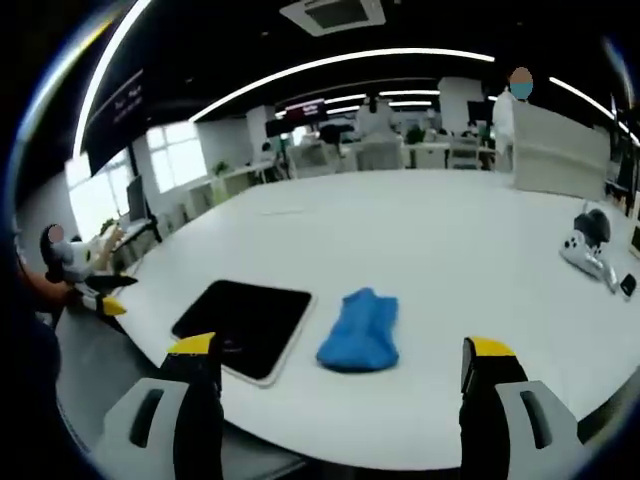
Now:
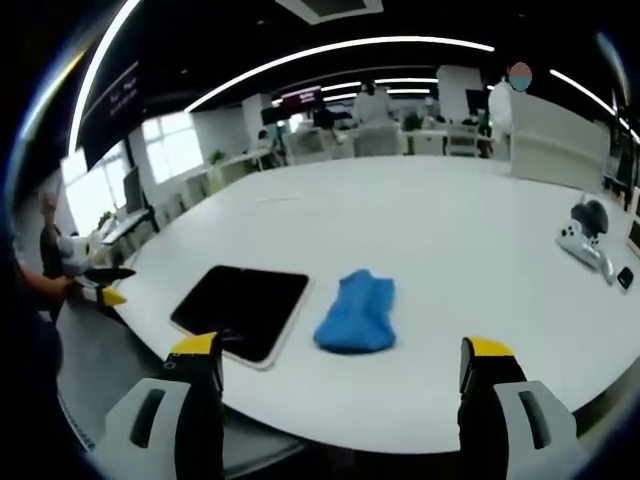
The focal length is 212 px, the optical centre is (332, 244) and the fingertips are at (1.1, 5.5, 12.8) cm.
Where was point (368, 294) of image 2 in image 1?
[371, 313]
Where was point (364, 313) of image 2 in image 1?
[367, 331]
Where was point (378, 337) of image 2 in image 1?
[381, 356]
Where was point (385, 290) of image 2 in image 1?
[388, 309]
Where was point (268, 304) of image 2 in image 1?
[270, 321]
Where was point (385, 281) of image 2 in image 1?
[389, 300]
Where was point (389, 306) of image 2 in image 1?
[392, 324]
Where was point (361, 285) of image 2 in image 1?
[365, 304]
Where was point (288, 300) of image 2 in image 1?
[291, 317]
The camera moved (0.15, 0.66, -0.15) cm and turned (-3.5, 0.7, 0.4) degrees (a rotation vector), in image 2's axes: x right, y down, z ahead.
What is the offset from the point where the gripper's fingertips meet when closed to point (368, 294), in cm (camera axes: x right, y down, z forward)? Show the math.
Same point in image 1: (371, 313)
Lens distortion: small
With the camera's turn undone = (371, 313) rotated by (3.5, -0.7, -0.4) degrees = (368, 299)
Parallax in y = 299 - 294 = 5 px, too small to triangulate
Depth by eye ≈ 24.1 cm
Right of the camera ≈ 4.3 cm
Down from the camera ≈ 5.9 cm
Offset = (right, down, depth) - fingertips = (4.3, 5.9, 24.1) - (1.1, 5.5, 12.8) = (3.2, 0.4, 11.3) cm
Between the fingers? no
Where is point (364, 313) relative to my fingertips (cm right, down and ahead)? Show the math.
Same point in image 1: (367, 331)
Lens distortion: small
With the camera's turn undone = (367, 331) rotated by (3.5, -0.7, -0.4) degrees = (364, 316)
Parallax in y = 316 - 313 = 3 px, too small to triangulate
Depth by eye ≈ 22.0 cm
Right of the camera ≈ 3.5 cm
Down from the camera ≈ 7.5 cm
Offset = (right, down, depth) - fingertips = (3.5, 7.5, 22.0) - (1.1, 5.5, 12.8) = (2.4, 2.0, 9.2) cm
Between the fingers? no
